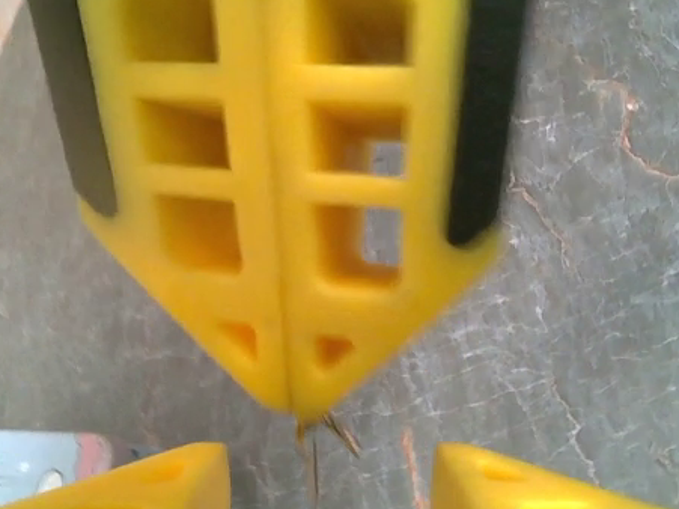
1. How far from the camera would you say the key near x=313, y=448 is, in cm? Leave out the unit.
33.7
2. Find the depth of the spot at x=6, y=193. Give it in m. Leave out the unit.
0.543
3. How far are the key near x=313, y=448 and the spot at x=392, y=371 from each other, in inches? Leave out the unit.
2.5
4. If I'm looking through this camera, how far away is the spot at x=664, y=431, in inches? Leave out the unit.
11.0
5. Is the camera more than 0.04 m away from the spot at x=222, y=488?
Yes
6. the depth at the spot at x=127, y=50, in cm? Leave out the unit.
6.2
